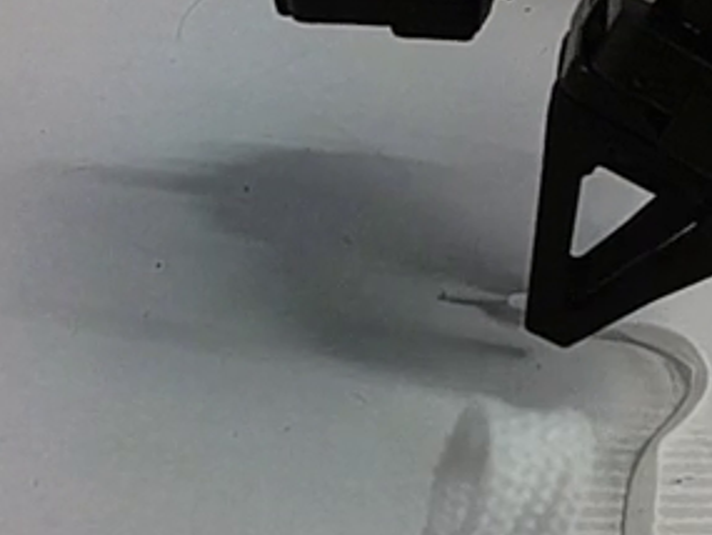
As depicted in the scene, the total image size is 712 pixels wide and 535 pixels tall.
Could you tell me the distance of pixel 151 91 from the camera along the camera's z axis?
1.061 feet

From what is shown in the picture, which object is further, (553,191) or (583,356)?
(583,356)

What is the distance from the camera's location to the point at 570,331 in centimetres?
22.9

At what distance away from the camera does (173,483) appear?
221mm

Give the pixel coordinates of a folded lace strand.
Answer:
(493, 491)

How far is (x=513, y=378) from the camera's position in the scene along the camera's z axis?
0.242 metres

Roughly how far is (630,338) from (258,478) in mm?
119

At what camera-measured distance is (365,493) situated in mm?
220

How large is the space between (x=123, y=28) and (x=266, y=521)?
0.230 m

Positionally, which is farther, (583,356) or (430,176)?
(430,176)

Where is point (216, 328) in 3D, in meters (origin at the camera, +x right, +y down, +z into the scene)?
(-0.042, 0.018, 0.253)

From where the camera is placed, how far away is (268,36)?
0.345m

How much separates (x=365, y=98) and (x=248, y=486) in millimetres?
160

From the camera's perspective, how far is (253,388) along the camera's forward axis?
0.240 m

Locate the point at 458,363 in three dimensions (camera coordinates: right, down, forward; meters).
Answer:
(0.030, 0.028, 0.245)

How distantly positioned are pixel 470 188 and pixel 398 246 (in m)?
0.036

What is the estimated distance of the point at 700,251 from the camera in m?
0.196

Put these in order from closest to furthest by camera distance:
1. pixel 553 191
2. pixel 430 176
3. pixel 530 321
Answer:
pixel 553 191, pixel 530 321, pixel 430 176
